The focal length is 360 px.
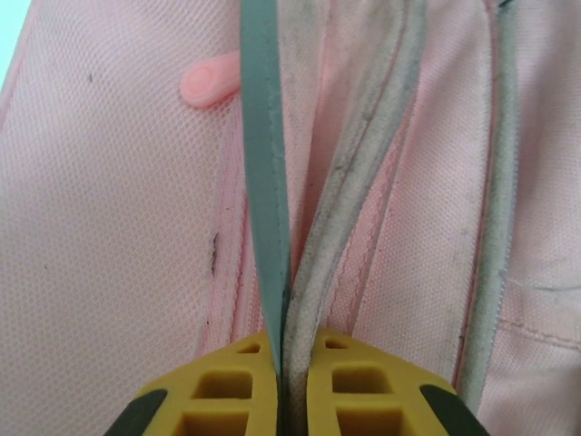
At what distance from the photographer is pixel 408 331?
10.7 cm

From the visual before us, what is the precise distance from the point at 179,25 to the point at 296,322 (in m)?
0.10

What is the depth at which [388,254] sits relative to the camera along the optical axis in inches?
4.43

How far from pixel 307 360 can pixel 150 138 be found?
0.257ft

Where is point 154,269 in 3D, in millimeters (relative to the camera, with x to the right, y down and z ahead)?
(-38, 16, 102)

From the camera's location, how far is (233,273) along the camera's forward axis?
98 millimetres

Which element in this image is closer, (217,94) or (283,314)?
(283,314)

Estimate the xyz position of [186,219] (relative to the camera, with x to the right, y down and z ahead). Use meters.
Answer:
(-0.029, 0.001, 0.104)

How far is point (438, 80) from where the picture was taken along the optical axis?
4.90 inches

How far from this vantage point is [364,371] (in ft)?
0.23

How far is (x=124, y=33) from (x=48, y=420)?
0.370 feet

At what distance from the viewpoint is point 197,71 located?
107 mm

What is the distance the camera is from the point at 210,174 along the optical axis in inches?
4.12

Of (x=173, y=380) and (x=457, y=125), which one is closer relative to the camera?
(x=173, y=380)

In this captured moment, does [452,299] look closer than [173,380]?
No

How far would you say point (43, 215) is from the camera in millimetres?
102
